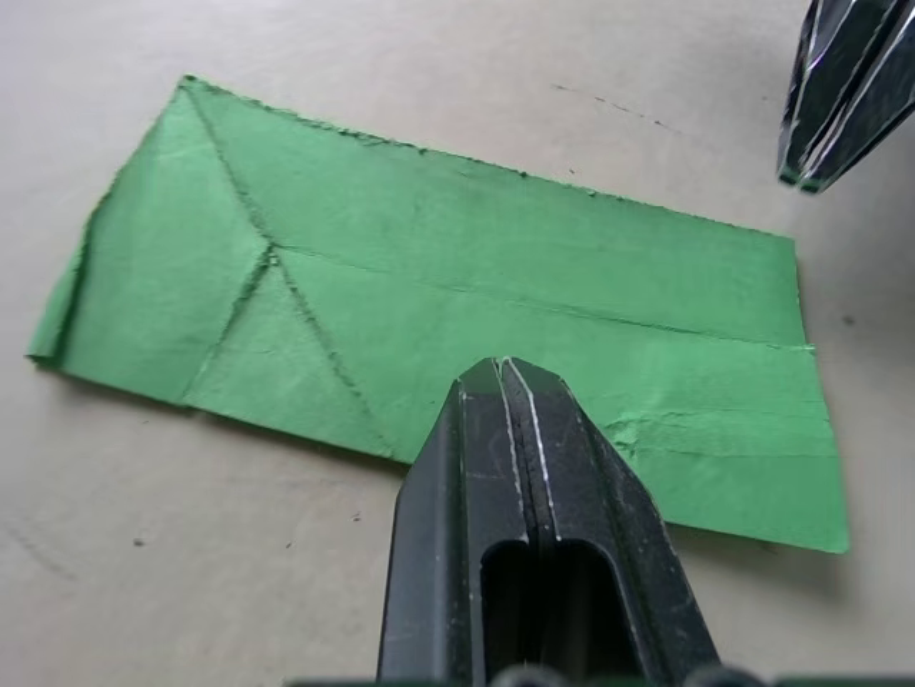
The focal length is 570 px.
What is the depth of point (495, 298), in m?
0.116
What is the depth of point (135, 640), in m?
0.085
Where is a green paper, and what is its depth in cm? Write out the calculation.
Position in the image: (283, 272)
Endpoints: (92, 216), (826, 415)
Size in the image = sqrt((826 - 92)^2 + (415 - 216)^2) = 760 px
True size: about 15.2 cm
Depth = focal length * true size / size in the image = 570 * 15.2 / 760 = 11.4 cm
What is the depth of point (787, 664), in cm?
9.3
